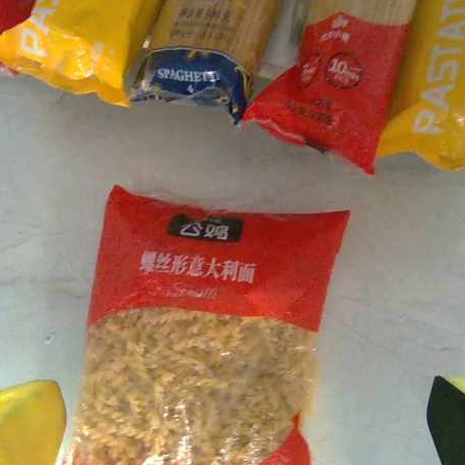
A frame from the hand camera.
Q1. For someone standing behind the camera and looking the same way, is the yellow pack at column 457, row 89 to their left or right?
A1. right

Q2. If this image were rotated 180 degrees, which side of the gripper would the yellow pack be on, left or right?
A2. left

